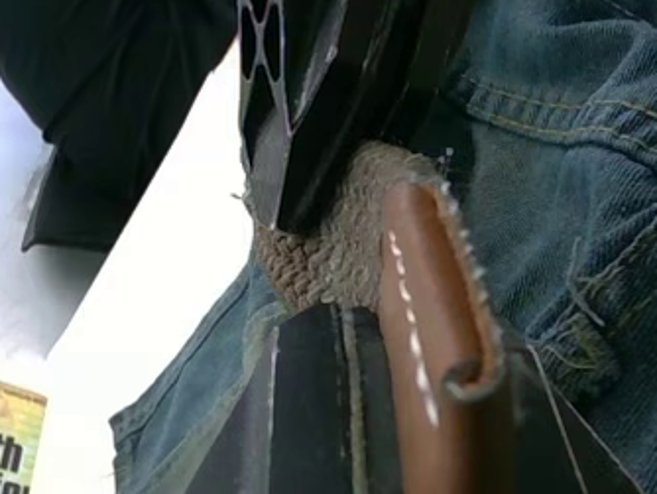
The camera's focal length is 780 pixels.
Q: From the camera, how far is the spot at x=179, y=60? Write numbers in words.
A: ninety-four centimetres
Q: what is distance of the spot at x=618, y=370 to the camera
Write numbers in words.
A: sixteen centimetres
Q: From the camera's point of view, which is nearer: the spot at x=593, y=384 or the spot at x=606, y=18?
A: the spot at x=593, y=384
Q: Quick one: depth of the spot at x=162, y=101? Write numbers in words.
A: ninety-four centimetres
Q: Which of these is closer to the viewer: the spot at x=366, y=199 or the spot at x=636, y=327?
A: the spot at x=366, y=199
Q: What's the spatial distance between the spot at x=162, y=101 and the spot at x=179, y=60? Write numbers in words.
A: five centimetres
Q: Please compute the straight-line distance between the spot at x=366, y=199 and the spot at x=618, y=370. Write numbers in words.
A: seven centimetres
